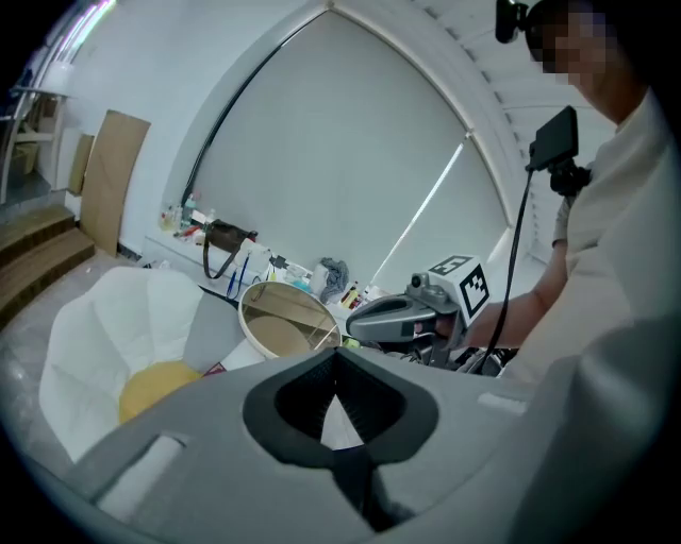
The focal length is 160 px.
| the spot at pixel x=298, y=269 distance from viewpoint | 129.7 cm |
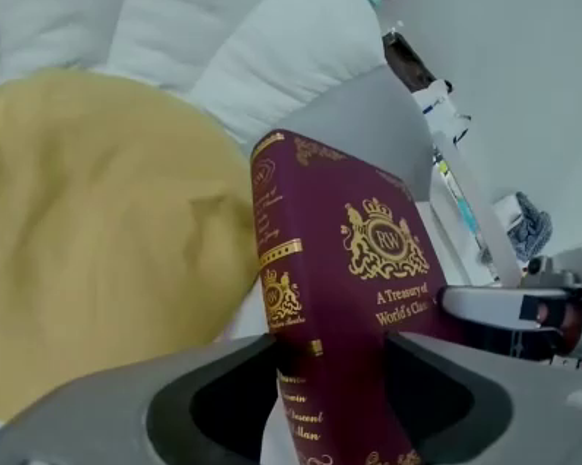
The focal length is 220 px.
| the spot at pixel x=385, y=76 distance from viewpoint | 31.0 cm |
